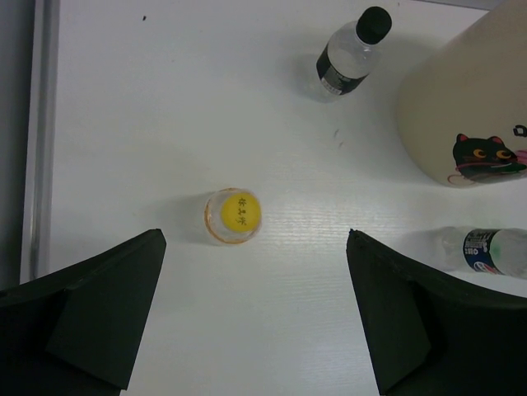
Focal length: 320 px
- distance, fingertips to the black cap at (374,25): 27 cm
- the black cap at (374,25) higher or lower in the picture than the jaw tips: higher
